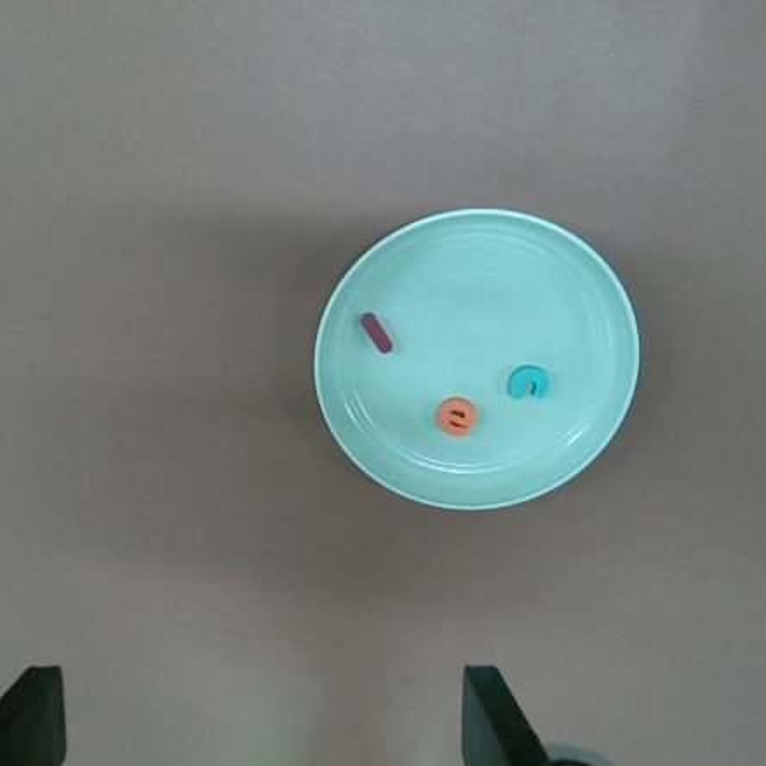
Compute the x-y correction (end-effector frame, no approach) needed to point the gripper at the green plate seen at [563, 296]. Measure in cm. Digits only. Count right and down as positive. (16.6, -11.9)
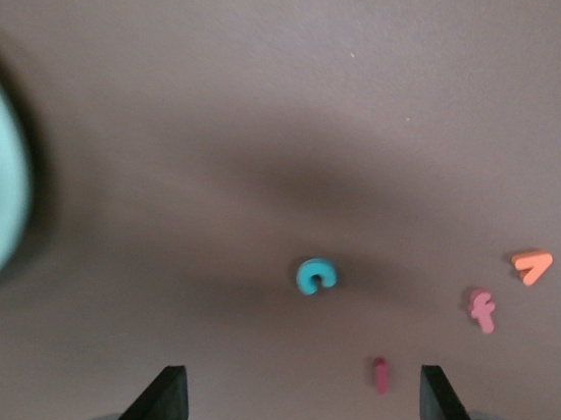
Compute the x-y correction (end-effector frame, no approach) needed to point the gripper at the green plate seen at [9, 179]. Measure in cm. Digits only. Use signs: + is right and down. (-17.5, -8.2)
